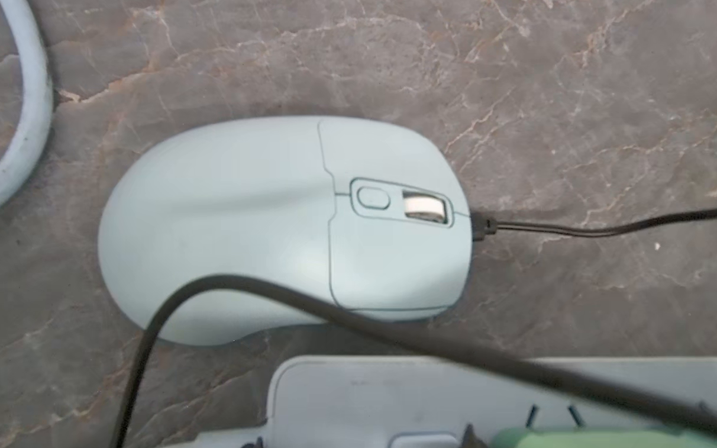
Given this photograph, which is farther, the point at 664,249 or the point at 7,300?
the point at 664,249

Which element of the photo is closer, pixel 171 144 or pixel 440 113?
pixel 171 144

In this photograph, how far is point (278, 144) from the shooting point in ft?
0.343

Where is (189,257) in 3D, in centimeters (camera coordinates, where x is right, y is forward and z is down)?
(-4.0, 9.5, 0.8)

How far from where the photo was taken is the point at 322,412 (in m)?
0.090

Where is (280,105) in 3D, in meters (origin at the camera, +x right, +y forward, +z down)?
(-0.028, 0.146, -0.040)

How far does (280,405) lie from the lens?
0.293 ft

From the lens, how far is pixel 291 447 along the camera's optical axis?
87mm

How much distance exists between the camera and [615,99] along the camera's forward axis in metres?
0.187

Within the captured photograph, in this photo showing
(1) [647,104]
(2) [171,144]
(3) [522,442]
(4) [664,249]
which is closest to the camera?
(3) [522,442]

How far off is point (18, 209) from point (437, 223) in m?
0.123

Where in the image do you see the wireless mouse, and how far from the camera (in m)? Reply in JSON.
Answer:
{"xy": [280, 225], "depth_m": 0.097}

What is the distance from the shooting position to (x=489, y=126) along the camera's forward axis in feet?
0.543

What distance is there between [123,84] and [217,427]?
0.108 m

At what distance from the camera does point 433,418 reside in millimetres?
93

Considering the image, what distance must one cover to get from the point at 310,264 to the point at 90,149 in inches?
3.31

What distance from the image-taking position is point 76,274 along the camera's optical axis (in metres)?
0.116

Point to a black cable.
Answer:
(639, 224)

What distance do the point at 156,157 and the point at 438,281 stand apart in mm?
84
